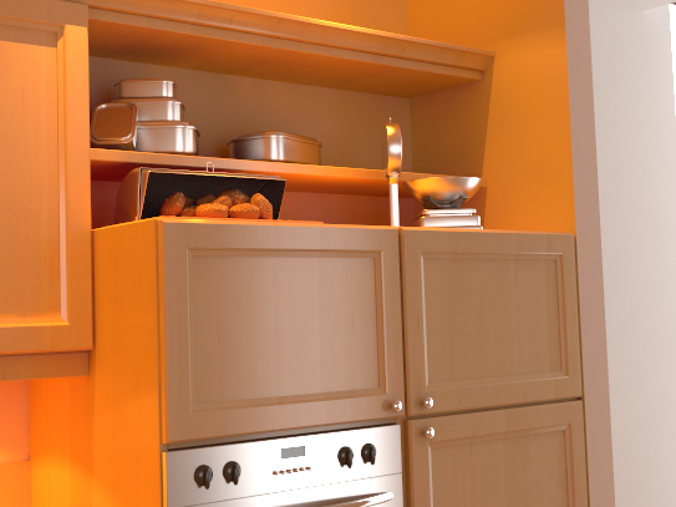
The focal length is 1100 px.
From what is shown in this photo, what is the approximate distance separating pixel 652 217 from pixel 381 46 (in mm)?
1652

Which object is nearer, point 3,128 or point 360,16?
point 3,128

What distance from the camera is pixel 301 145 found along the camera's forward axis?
9.03 feet

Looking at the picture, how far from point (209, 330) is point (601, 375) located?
3.86 ft

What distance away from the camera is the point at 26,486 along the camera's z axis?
247cm

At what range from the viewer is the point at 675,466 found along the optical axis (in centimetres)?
400

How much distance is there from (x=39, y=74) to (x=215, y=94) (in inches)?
27.9

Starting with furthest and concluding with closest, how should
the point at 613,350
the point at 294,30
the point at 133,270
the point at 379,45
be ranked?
the point at 613,350 > the point at 379,45 > the point at 294,30 > the point at 133,270

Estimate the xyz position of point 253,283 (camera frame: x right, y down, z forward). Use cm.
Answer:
(-17, 6, 218)

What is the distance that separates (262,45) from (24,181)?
697 mm

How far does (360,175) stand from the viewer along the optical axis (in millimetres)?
2754

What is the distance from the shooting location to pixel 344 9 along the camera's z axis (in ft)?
10.3

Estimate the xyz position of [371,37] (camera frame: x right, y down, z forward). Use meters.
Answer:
(0.08, -0.54, 2.76)

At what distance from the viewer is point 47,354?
2210 millimetres

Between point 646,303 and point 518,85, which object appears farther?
point 646,303

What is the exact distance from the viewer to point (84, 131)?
2.25 metres

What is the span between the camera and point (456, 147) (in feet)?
10.3

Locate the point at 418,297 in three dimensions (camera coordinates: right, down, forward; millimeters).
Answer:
(179, 96, 2443)

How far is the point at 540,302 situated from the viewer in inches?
107

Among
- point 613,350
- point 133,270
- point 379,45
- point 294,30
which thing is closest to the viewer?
point 133,270

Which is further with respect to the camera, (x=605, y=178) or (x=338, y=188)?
(x=605, y=178)

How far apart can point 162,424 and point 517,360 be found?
38.0 inches

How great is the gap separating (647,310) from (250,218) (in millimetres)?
2121
